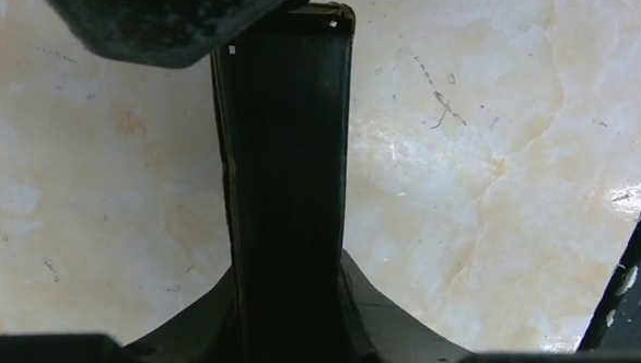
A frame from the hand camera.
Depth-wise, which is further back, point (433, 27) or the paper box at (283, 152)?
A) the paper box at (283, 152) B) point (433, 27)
B)
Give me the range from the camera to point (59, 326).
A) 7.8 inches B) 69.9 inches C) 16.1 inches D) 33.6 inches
A)
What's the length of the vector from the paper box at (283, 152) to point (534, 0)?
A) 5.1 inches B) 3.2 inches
A)
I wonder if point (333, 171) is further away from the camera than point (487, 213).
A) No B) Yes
A)
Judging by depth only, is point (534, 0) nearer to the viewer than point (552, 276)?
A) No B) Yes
B)
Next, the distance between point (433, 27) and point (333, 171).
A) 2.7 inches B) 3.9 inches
B)
